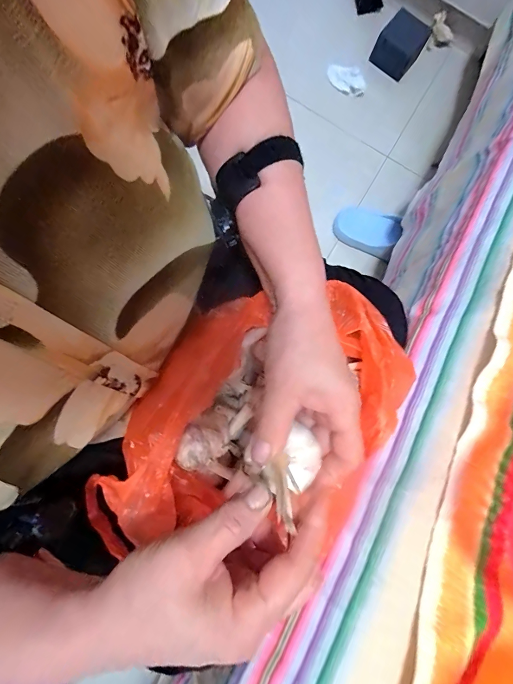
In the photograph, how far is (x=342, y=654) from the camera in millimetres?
267

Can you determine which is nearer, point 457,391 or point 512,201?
point 457,391

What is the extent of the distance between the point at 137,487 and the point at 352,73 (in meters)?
1.01

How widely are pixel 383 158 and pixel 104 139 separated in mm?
885

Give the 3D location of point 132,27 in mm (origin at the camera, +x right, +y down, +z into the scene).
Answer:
(-62, -157, 166)

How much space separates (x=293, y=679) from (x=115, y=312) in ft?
1.08

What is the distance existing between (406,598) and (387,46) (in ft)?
3.60

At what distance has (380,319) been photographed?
30.9cm

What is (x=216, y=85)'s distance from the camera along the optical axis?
23.0cm

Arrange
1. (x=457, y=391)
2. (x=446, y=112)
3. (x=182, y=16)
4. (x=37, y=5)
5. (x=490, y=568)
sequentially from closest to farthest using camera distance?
(x=37, y=5) < (x=182, y=16) < (x=490, y=568) < (x=457, y=391) < (x=446, y=112)

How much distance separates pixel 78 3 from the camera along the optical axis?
13.9 cm

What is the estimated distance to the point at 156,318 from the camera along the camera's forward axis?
0.837ft

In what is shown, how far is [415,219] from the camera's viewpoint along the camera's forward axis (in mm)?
615

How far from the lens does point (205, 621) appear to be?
16.0 centimetres

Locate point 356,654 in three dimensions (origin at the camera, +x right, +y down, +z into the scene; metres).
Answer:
(0.080, 0.250, 0.265)

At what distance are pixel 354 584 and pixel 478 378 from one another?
22.0 cm

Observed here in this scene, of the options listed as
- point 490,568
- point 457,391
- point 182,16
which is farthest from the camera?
point 457,391

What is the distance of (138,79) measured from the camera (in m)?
0.19

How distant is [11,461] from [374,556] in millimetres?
291

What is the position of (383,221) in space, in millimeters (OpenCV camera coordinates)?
(306, -290, 799)

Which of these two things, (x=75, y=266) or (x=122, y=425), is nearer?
(x=75, y=266)

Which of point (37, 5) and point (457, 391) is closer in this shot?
point (37, 5)

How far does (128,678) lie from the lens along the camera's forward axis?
2.135 feet
